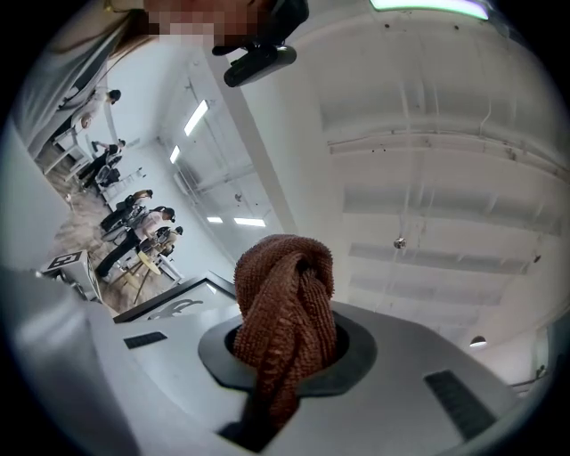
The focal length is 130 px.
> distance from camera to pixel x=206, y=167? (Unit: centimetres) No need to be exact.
409
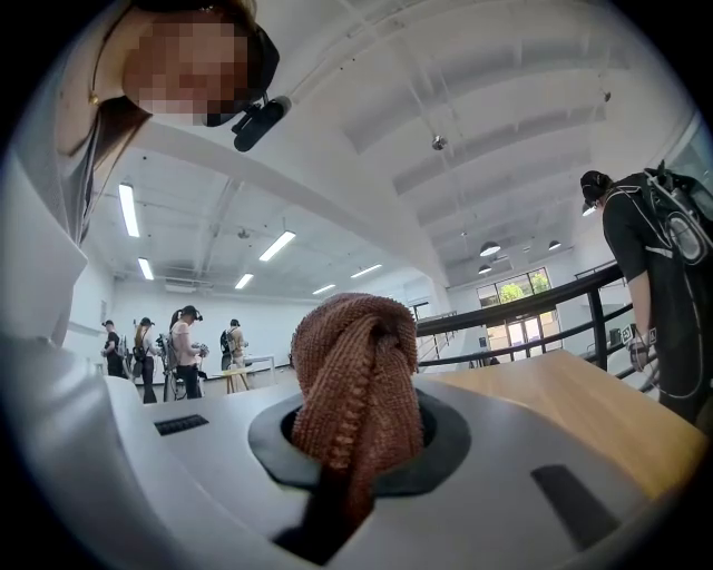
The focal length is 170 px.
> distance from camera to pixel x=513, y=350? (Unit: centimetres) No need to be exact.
74
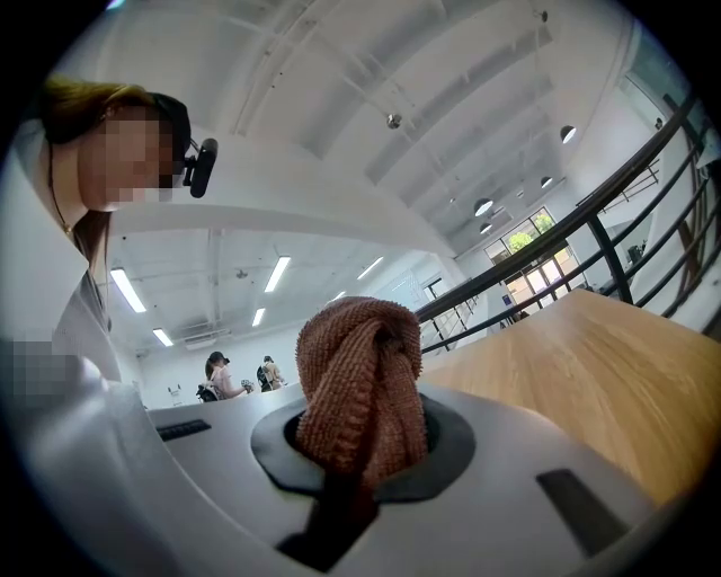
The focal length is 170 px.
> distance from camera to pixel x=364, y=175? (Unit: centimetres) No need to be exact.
314
